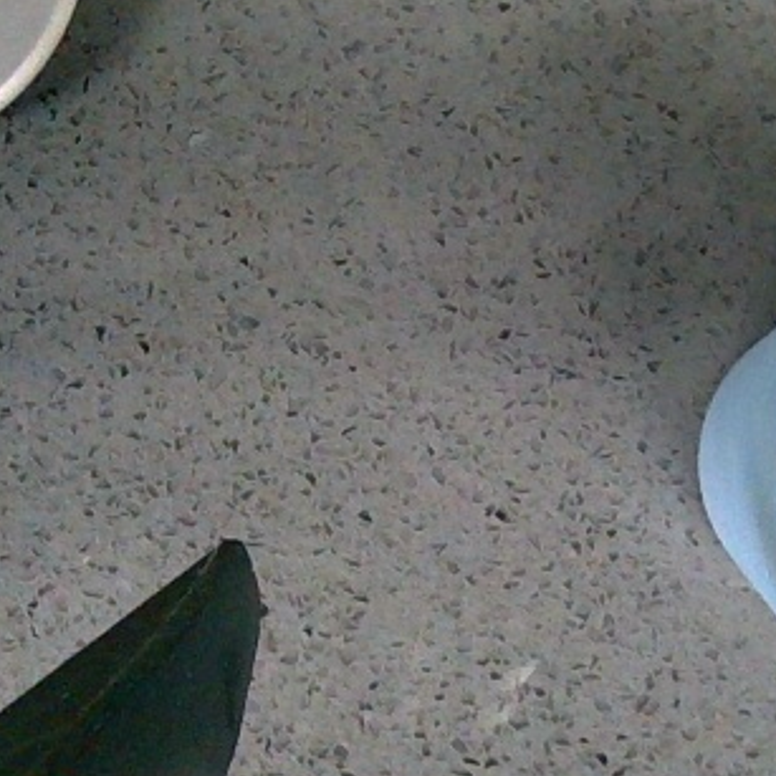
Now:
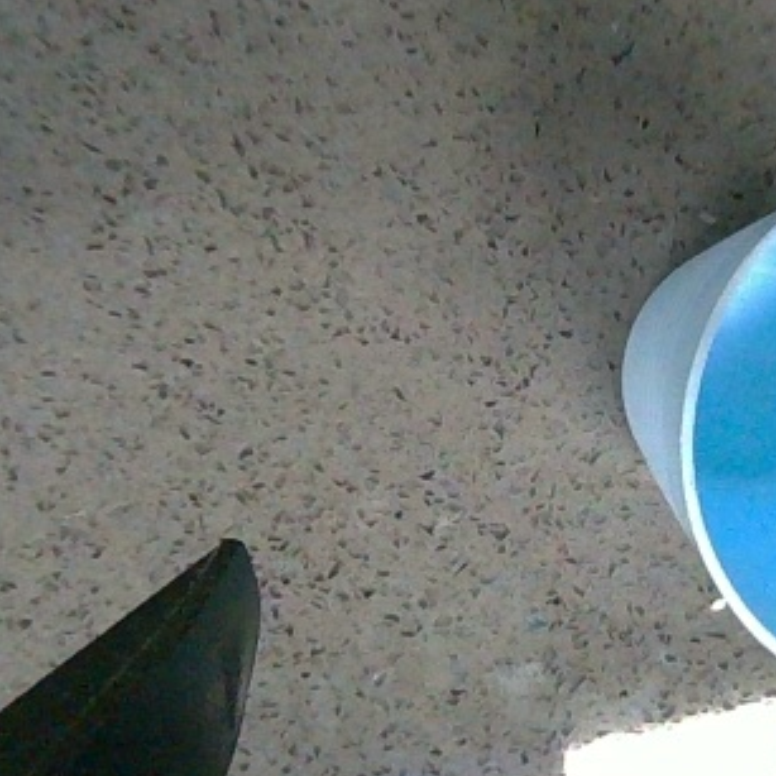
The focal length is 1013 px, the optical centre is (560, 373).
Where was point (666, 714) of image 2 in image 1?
out of view
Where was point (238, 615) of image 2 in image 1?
on the gripper
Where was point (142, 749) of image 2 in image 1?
on the gripper
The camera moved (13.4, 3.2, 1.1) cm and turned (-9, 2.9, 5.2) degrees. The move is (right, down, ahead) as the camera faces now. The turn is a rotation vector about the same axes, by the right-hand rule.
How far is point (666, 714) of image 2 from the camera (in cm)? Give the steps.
Match in image 1: out of view, so can't triangulate
Depth ≈ 22.2 cm
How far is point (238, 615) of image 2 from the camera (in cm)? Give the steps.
Match in image 1: it moves with the camera, so can't triangulate
Depth ≈ 9.7 cm
